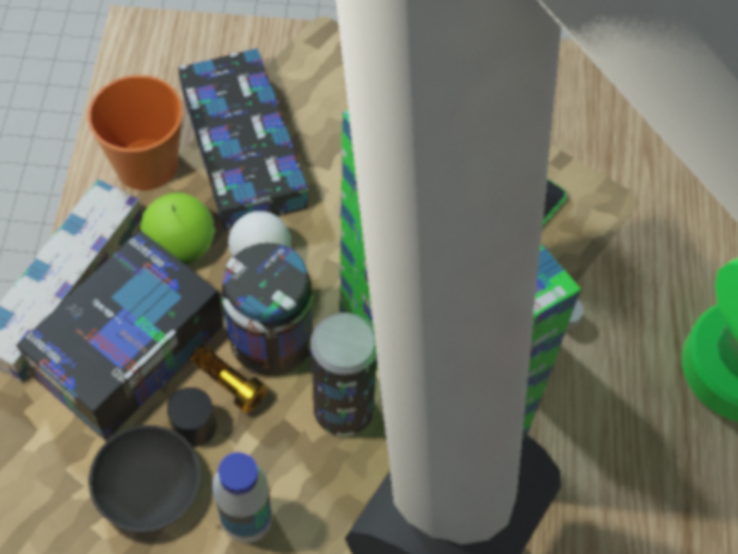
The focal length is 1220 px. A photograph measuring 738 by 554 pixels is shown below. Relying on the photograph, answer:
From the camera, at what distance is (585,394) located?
1.081m

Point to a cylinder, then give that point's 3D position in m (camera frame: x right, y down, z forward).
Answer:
(191,415), at (-0.149, 0.116, 1.016)

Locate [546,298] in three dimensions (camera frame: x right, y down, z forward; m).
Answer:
(0.111, 0.014, 0.780)

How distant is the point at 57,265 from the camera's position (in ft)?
3.558

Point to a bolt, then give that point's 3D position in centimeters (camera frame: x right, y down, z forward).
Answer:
[229,379], at (-12.1, 8.9, 105.0)

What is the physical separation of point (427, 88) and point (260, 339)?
61.6 centimetres

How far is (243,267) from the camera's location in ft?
3.286

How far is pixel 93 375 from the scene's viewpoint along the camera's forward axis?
100.3cm

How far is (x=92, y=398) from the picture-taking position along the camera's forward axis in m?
0.993

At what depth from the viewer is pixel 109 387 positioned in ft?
3.276

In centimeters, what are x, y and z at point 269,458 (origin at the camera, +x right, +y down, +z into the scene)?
(-8.5, 15.6, 104.2)

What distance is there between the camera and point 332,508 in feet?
3.351

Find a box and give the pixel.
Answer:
(123,334)

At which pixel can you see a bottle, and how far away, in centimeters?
(243,498), 92.8 centimeters

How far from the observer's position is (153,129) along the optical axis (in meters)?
1.190
